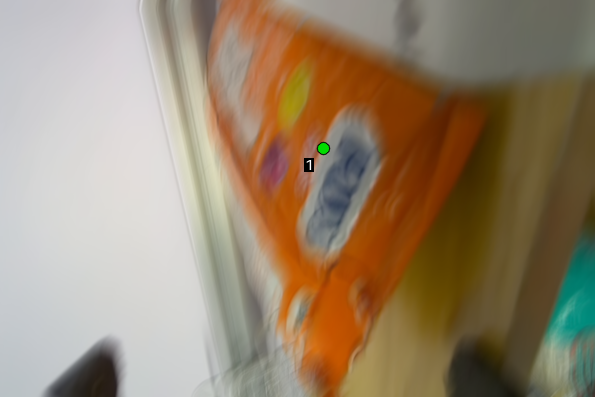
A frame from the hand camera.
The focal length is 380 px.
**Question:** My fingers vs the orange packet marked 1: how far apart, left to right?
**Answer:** right 1.1cm

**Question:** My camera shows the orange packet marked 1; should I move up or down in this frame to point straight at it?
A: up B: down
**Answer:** A

